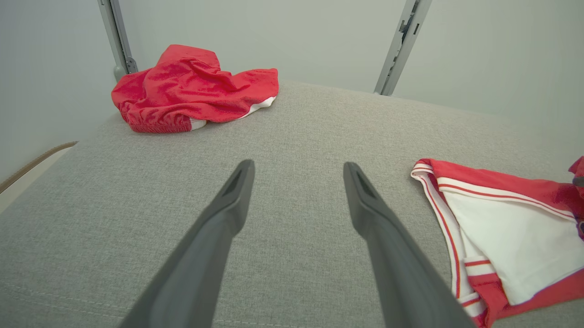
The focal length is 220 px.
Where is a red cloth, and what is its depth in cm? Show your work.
Location: (191, 89)
Opposite edges: (111, 94), (278, 79)
Apparent size = √((278 − 111)² + (94 − 79)²) = 168 px
True size ≈ 27.2 cm
Depth = focal length × true size ÷ apparent size = 220 × 27.2 ÷ 168 = 35.6 cm
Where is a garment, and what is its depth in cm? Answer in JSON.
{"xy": [502, 219], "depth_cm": 23.4}
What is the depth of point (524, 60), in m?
0.77
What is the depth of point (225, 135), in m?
0.31
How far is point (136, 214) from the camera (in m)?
0.21
